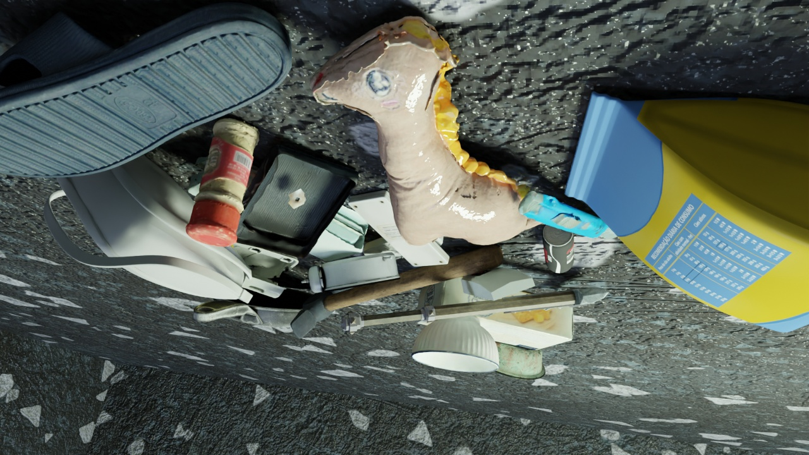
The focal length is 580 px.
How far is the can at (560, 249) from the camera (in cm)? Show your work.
Edges: (557, 228), (557, 273)
Actual size parallel to the image plane: about 4.8 cm
Apparent size = 273 - 228 = 45 px
Distance = focal length * actual size / apparent size = 580 * 4.8 / 45 = 61.9 cm
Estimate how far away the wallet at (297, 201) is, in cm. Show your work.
Edges: (318, 156), (269, 250)
Actual size parallel to the image plane: about 10.3 cm
Apparent size = sqrt((318 - 269)^2 + (250 - 156)^2) = 106 px
Distance = focal length * actual size / apparent size = 580 * 10.3 / 106 = 56.4 cm
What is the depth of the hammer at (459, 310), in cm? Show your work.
Edges: (343, 324), (607, 293)
Actual size parallel to the image plane: about 32.1 cm
Apparent size = sqrt((607 - 343)^2 + (324 - 293)^2) = 266 px
Distance = focal length * actual size / apparent size = 580 * 32.1 / 266 = 70.0 cm
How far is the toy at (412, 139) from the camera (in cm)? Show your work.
Edges: (378, 26), (488, 245)
Actual size parallel to the image plane: about 19.2 cm
Apparent size = sqrt((488 - 378)^2 + (245 - 26)^2) = 245 px
Distance = focal length * actual size / apparent size = 580 * 19.2 / 245 = 45.5 cm
